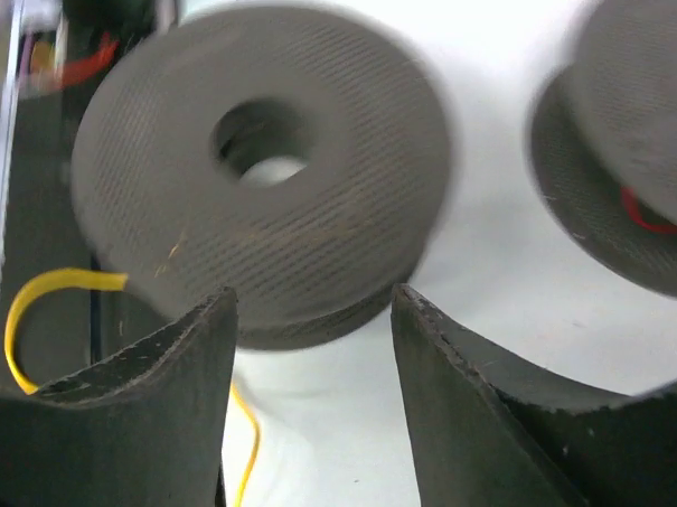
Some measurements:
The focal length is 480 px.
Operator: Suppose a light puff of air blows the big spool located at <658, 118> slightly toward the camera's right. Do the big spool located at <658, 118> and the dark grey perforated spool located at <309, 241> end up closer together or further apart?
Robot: further apart
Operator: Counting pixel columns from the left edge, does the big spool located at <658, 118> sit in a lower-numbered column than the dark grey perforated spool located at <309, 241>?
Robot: no
